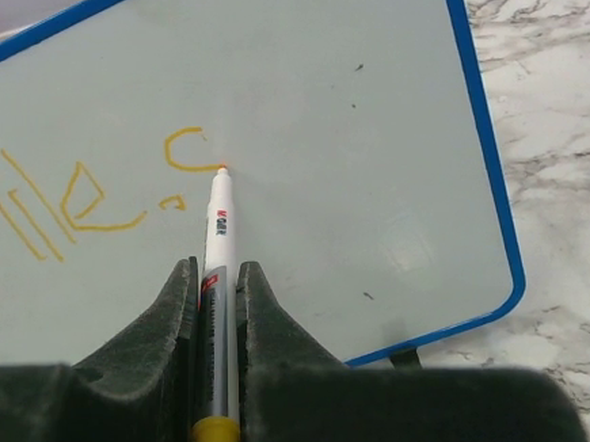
Query: How far from the camera would you say the whiteboard near (353, 53) is? Give it in cm. Roughly is fine.
Result: ~19 cm
Query: Distance of the spot at pixel (23, 42) relative to the whiteboard near (353, 53)? Give it in cm. Roughly is fine.
Result: ~12 cm
Query: The spot at pixel (7, 136) and the spot at pixel (571, 231): which is further from the camera?
Result: the spot at pixel (571, 231)
Query: What's the range from the camera to the marker near (217, 227)? Give it in cm. Roughly is fine.
Result: ~17 cm
Query: Can you tell how far the spot at pixel (421, 210) is from the camera? Give it in cm. Roughly is fine.
Result: ~23 cm
Query: Depth check: is the spot at pixel (23, 42) in front of the spot at pixel (339, 290) from the camera's point of view? Return a boolean.
Result: true
Query: Roughly how far is the spot at pixel (426, 41) from the marker near (217, 227) in the actual scene? Give it in cm. Roughly is fine.
Result: ~10 cm
